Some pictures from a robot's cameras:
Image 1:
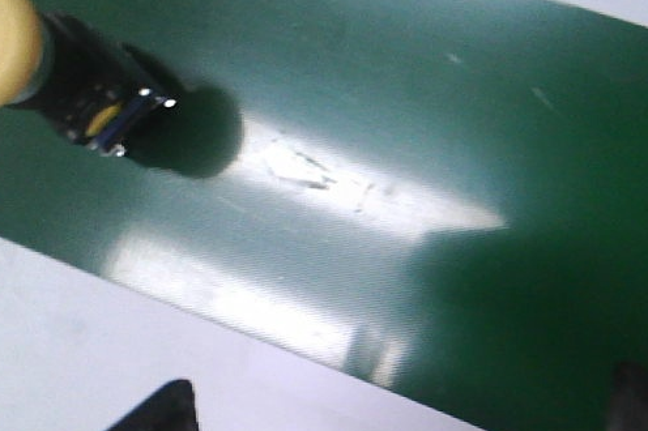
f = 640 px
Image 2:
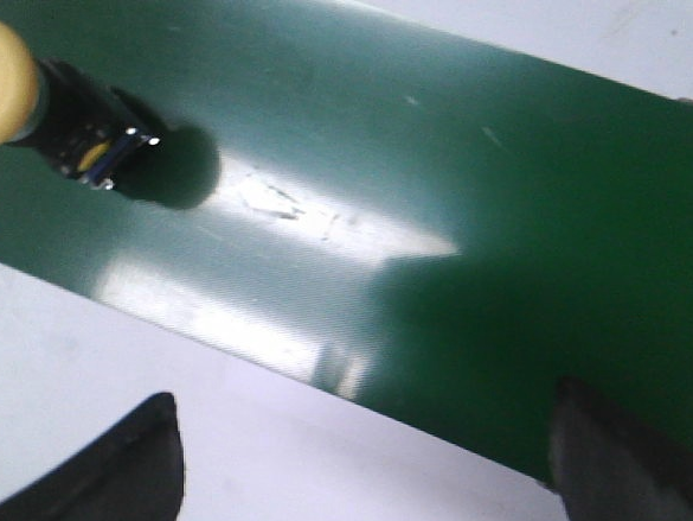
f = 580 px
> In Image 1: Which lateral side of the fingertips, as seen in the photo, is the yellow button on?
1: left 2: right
1
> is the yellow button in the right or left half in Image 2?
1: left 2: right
1
